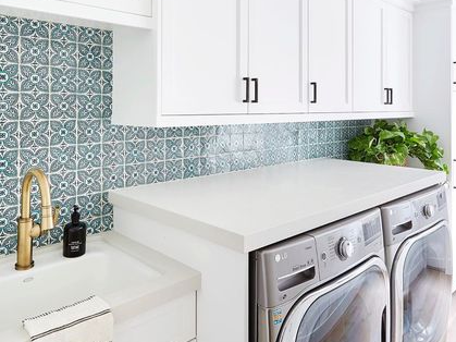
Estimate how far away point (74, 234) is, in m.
1.517
